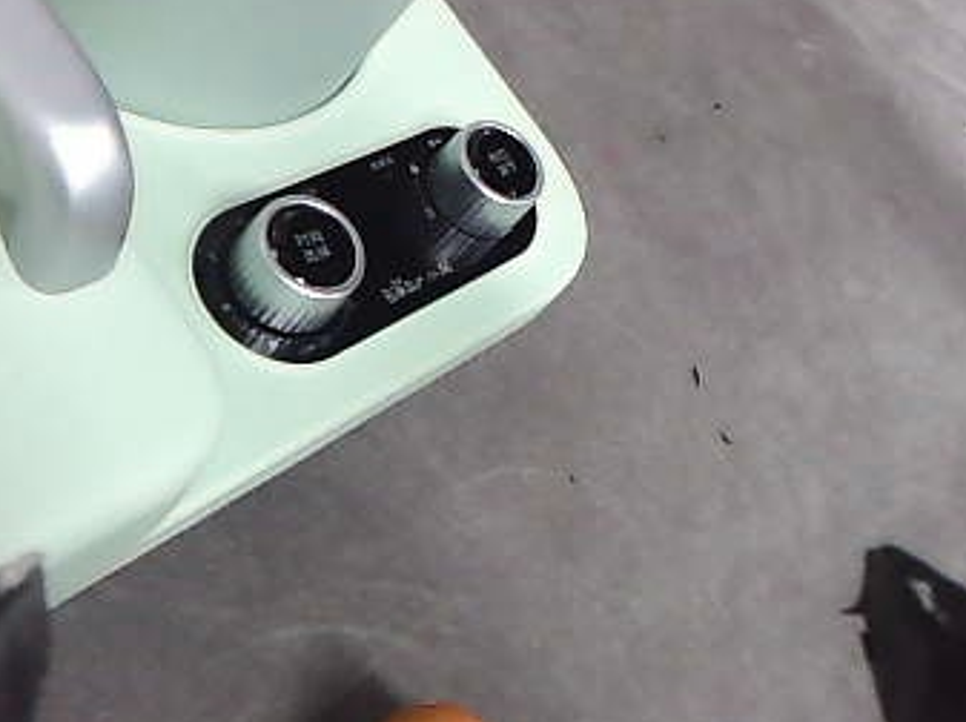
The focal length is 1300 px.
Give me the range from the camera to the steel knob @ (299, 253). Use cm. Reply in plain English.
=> That's 35.3 centimetres.
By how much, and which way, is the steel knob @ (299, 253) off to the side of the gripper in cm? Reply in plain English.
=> About 4.4 centimetres to the left, I think.
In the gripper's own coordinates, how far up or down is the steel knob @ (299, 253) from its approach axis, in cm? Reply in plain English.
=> Go 4.5 centimetres down.
